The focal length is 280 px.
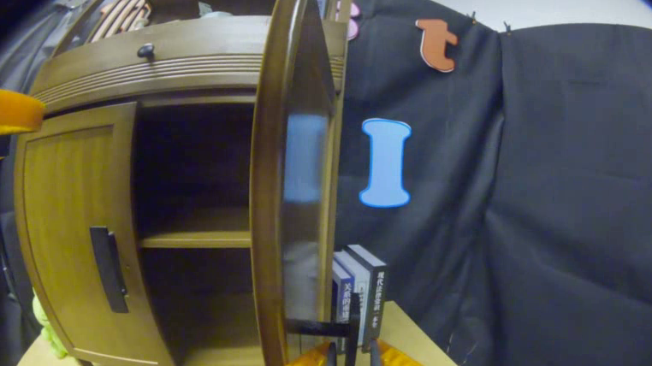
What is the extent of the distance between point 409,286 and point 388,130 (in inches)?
23.68

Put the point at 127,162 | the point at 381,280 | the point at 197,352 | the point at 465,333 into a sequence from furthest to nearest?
the point at 465,333 → the point at 381,280 → the point at 197,352 → the point at 127,162

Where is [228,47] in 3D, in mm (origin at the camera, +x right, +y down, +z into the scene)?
(-134, -216, 318)

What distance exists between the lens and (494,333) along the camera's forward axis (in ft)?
2.39

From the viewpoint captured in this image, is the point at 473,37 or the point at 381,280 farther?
the point at 473,37

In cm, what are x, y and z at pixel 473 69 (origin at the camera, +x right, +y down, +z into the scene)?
(55.8, -54.5, 90.1)

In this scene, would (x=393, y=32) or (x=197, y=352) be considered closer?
(x=197, y=352)

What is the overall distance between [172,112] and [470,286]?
1123 millimetres

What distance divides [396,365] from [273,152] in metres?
0.12

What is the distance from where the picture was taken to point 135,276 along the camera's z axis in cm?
29.6

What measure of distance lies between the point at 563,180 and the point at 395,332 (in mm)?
738

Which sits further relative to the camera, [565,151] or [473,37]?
[473,37]

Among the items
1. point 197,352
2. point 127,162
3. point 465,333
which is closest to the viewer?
point 127,162

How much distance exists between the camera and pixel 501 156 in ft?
2.88

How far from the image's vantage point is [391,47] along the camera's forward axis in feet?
2.80

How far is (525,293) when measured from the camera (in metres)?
0.65

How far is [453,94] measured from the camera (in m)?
0.89

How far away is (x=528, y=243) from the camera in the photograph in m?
0.70

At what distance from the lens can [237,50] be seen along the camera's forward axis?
321mm

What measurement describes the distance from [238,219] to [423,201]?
0.61m

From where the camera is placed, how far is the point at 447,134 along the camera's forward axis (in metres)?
0.88

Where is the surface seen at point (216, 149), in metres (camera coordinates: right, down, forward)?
(-0.268, -0.103, 0.640)

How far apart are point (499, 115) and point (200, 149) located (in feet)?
3.36
